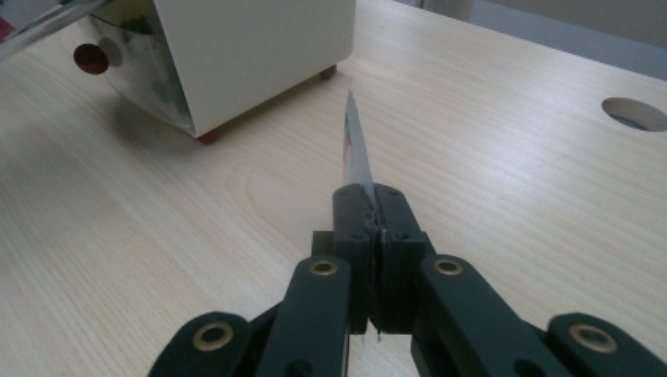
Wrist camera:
How much is the distance from point (581,175) to point (68,115)? Answer in mm.
371 mm.
what's the real distance point (560,286) to point (120,98)
Answer in mm.
326 mm.
Looking at this photo, would you say point (305,170) is nearer to the camera than point (412,76)? (yes/no)
Yes.
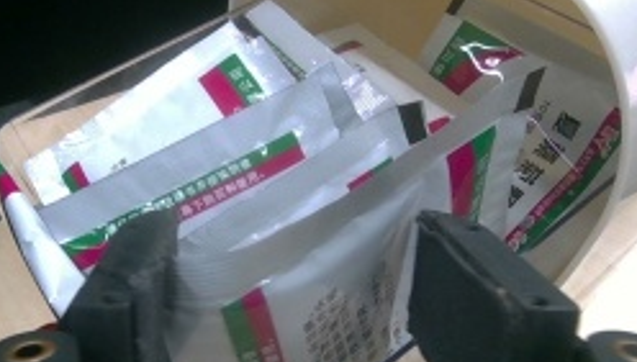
How much is the distance from point (435,24) to point (550,204)? Answer in mm.
73 mm.
what's the real distance point (227,165) to point (550,39)
Answer in mm.
118 mm.
